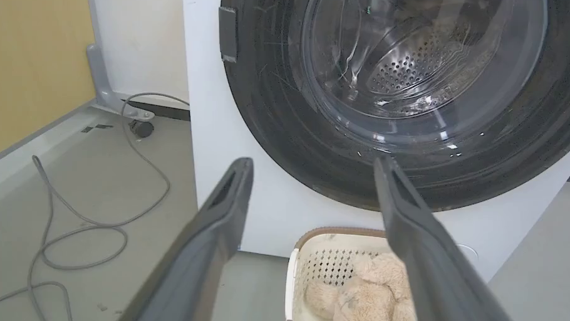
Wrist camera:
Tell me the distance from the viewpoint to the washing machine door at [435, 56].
around 16.4 inches
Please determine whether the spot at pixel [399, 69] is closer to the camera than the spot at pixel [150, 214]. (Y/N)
Y
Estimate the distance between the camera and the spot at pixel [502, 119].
around 15.5 inches
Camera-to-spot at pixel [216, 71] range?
around 17.2 inches
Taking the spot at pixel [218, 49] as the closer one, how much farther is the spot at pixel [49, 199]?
around 15.5 inches
